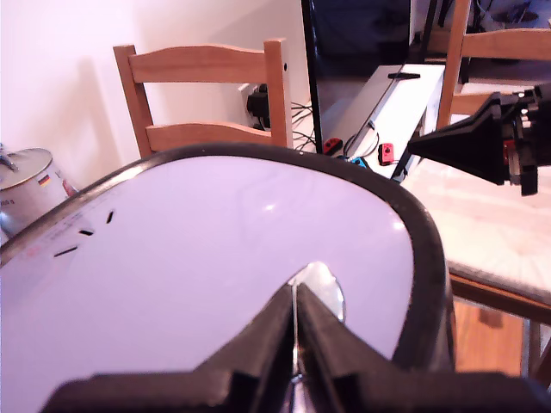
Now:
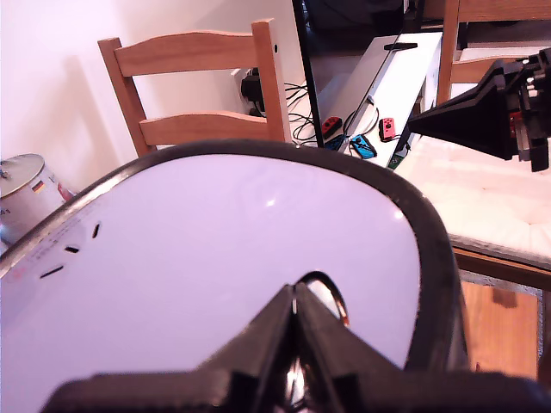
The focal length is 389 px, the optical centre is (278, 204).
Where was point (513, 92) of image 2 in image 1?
[508, 122]
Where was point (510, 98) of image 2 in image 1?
[505, 127]
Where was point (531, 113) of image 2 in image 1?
[524, 142]
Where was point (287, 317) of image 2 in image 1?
on the gripper
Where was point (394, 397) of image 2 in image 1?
on the gripper
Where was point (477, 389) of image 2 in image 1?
on the gripper
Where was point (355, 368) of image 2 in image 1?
on the gripper
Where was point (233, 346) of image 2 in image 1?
on the gripper
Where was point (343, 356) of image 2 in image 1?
on the gripper
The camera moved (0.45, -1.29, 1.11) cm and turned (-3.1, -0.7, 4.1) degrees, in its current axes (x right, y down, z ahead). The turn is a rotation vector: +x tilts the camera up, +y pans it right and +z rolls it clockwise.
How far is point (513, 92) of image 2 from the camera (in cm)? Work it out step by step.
Match in image 1: (508, 122)
Lens distortion: small
Corrected for the turn = (508, 122) rotated by (3.1, 0.7, -4.1) degrees = (510, 82)
Parallax in y = 82 − 92 = -10 px
Pixels from centre = 82 − 204 = -122 px
Depth = (focal length × move down − pixels from centre × move ahead) / parallax = (389 × (-1.29) − (-122) × 1.11) / (-10) = (-501.81 − (-135.42)) / (-10) = -366.39 / (-10) = 36.6 cm
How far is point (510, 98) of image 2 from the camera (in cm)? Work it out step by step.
Match in image 1: (505, 127)
Lens distortion: small
Corrected for the turn = (505, 127) rotated by (3.1, 0.7, -4.1) degrees = (508, 88)
Parallax in y = 88 − 98 = -10 px
Pixels from centre = 88 − 204 = -116 px
Depth = (focal length × move down − pixels from centre × move ahead) / parallax = (389 × (-1.29) − (-116) × 1.11) / (-10) = (-501.81 − (-128.76)) / (-10) = -373.05 / (-10) = 37.3 cm
